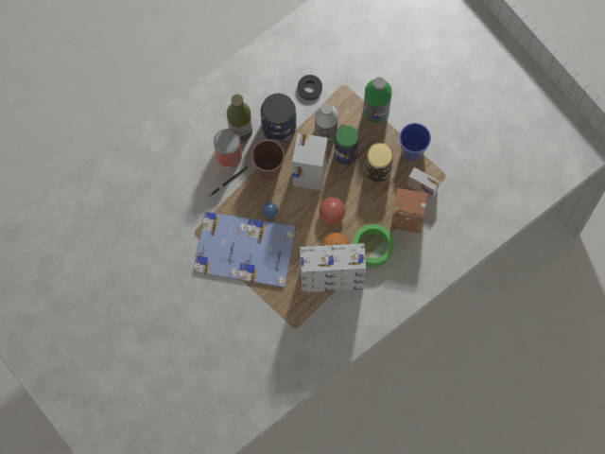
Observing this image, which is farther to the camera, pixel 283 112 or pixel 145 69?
pixel 145 69

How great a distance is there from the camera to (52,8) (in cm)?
532.3

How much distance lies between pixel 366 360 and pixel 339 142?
0.996 meters

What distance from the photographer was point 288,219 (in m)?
4.325

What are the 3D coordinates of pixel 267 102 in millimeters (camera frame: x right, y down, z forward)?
(-85, -306, 4263)

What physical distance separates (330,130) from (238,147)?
237 mm

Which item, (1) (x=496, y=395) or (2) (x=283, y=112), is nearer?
(2) (x=283, y=112)

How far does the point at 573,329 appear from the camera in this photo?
5046 mm

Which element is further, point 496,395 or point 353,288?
point 496,395

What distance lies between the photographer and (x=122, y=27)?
5305 mm

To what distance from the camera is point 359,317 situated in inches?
167.61

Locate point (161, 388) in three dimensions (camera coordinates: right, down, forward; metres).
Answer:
(-0.344, 0.392, 4.211)

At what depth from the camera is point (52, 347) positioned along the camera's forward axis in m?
4.239

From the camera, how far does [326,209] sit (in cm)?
426.6

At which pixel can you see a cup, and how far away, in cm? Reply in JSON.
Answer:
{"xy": [414, 141], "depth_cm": 437.5}

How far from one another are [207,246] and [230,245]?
0.185 ft

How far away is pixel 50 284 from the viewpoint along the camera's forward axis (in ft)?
14.049

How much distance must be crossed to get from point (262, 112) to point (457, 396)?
3.930 feet
